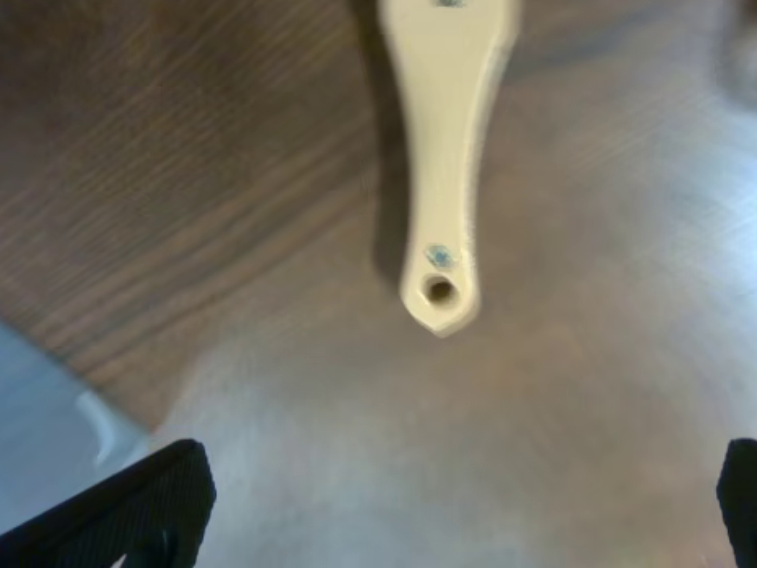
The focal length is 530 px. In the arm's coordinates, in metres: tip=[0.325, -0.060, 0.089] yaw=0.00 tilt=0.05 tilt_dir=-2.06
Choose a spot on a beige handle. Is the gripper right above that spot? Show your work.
Beige handle: at (450, 20)
Where the gripper would land: (464, 261)
Gap right in the picture ≈ -0.004 m
Gap up in the picture ≈ 0.071 m
Picture right, in the arm's axes = (cos(yaw), sin(yaw)) = (cos(0.00), sin(0.00)) = (1.000, 0.000)
Picture up, in the arm's axes = (-sin(yaw), cos(yaw)) = (0.000, 1.000)
Move = gap right × picture right + gap up × picture up = -0.004 × (1.000, 0.000) + 0.071 × (0.000, 1.000) = (-0.004, 0.071) m
New position = tip + move = (0.325, -0.060) + (-0.004, 0.071) = (0.321, 0.011) m
Length of the move = √((-0.004)² + 0.071²) = 0.071 m
Lined up (within 0.02 m)? 0.071 ≥ 0.02, so no
